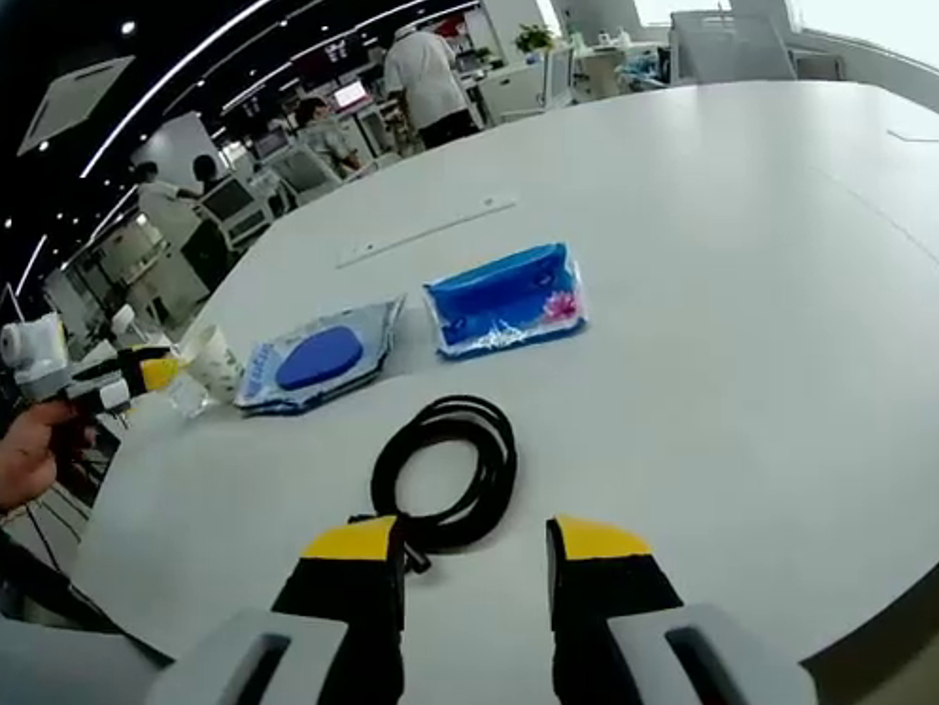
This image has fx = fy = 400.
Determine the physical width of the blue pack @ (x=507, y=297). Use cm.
The blue pack @ (x=507, y=297): about 7.7 centimetres.
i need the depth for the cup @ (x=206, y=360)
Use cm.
The depth is 38.8 centimetres.
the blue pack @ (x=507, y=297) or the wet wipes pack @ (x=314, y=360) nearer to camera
That would be the blue pack.
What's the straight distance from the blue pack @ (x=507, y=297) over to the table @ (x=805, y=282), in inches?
They're about 10.8 inches apart.
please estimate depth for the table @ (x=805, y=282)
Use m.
The camera is 0.251 metres from the table @ (x=805, y=282).
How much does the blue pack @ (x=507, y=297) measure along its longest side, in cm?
I'd put the blue pack @ (x=507, y=297) at 13.4 centimetres.
